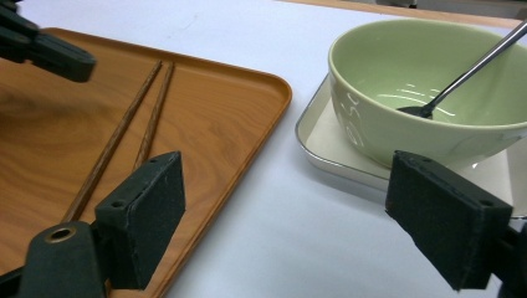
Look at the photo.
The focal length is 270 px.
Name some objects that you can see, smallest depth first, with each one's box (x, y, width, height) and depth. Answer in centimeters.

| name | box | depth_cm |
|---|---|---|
| wooden chopstick | [61, 61, 101, 161] | 17.0 |
| white rectangular tray | [296, 78, 231, 139] | 20.4 |
| wooden chopstick | [133, 62, 41, 108] | 20.5 |
| light green bowl | [328, 20, 199, 146] | 21.0 |
| brown wooden tray | [0, 29, 292, 268] | 23.1 |

